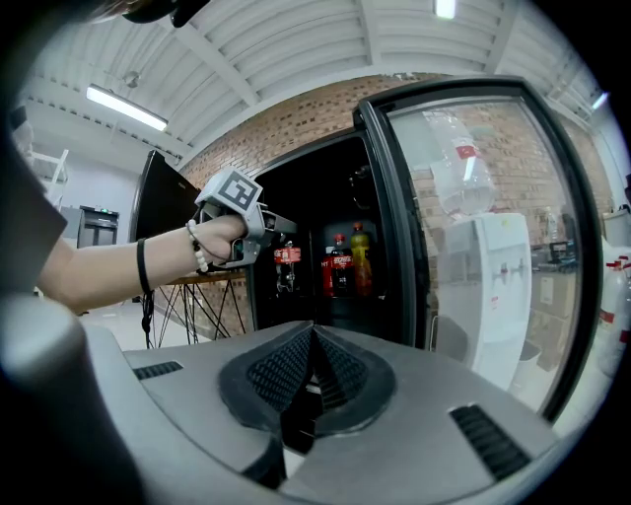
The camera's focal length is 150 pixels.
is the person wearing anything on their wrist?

yes, there's a black band and a beaded bracelet on it.

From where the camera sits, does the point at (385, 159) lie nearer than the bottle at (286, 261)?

yep

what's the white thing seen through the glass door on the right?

it looks like a water dispenser with a big clear jug on top.

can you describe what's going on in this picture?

someone's arm is reaching in from the left, holding a gripper device with a square black and white marker on it, in front of an open dark cabinet with drinks inside. the cabinet's glass door is swung open to the right, and there's a brick wall and a white ceiling with lights behind it. the camera's own gripper fills the bottom of the view.

